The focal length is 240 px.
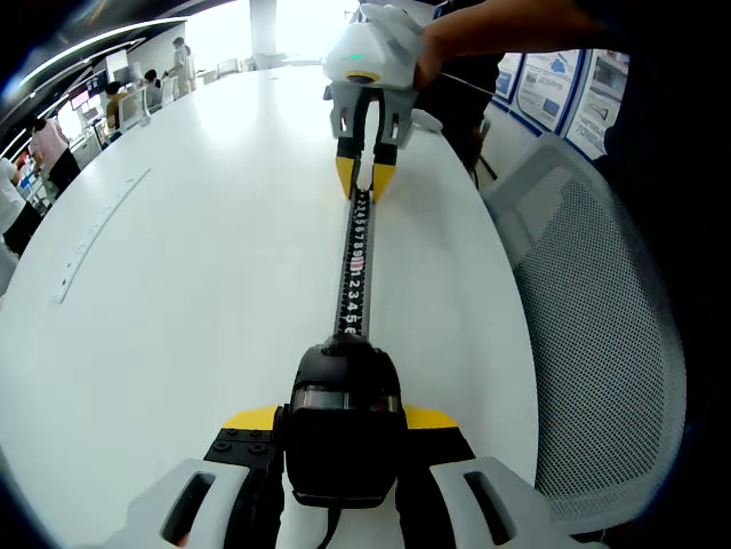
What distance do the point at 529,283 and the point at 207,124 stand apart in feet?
2.55

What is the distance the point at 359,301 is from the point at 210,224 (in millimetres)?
199

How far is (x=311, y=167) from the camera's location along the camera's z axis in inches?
11.95

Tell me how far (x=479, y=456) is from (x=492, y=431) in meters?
0.02

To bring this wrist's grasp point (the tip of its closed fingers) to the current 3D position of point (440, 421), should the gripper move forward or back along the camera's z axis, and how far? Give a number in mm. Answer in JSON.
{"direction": "back", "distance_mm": 29}

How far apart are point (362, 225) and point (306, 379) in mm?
174

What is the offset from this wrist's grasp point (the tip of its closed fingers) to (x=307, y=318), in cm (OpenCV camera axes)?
(-4.1, -3.6, 7.5)

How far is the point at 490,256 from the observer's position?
9.37 inches

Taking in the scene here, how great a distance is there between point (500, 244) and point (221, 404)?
0.33 meters

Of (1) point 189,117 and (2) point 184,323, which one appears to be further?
(1) point 189,117

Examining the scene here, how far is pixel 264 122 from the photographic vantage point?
41.2 cm

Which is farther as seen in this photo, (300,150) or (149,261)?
(300,150)

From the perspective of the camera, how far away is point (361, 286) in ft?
0.65

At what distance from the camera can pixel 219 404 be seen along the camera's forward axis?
0.15 metres

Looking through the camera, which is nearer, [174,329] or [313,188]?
[174,329]

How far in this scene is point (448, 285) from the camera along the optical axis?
21.4 centimetres

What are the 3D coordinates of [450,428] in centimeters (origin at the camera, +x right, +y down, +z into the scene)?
(3.9, 5.6, 8.1)

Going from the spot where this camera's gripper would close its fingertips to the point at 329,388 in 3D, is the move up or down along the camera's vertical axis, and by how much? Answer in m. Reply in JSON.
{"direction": "up", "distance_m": 0.022}

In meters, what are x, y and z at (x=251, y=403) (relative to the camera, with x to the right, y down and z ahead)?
(-0.075, 0.083, 0.152)

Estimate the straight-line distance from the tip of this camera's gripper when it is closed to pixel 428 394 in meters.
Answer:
0.07

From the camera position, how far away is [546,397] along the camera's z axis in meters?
0.17

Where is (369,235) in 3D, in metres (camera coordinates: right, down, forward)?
(0.014, -0.052, 0.226)

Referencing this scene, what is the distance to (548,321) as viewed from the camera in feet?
0.66

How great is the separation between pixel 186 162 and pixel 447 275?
47.6 cm

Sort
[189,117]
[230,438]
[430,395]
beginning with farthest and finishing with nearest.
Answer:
[189,117] > [430,395] > [230,438]

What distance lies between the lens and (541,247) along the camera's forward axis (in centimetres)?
23.0

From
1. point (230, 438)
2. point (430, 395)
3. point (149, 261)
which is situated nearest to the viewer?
point (230, 438)
